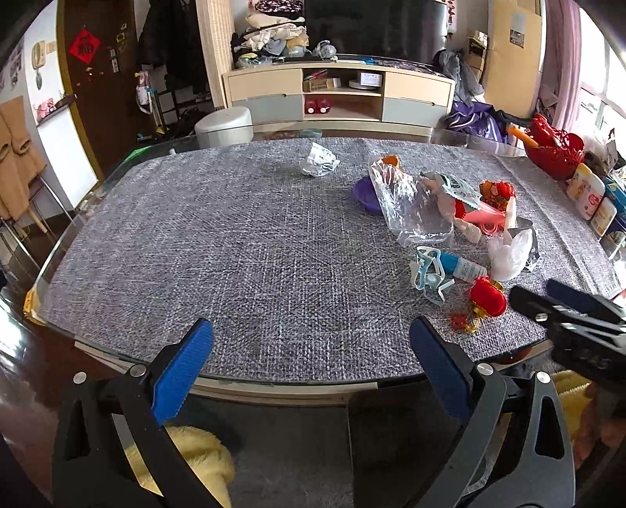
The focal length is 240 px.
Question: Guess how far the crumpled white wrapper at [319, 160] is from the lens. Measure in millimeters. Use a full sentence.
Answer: The crumpled white wrapper at [319, 160] lies at roughly 297 mm from the camera.

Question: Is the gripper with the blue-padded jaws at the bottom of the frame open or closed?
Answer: open, jaws wide apart

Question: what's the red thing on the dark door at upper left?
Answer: a red diamond-shaped paper decoration

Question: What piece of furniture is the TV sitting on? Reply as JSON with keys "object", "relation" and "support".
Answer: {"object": "TV", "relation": "on", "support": "TV cabinet"}

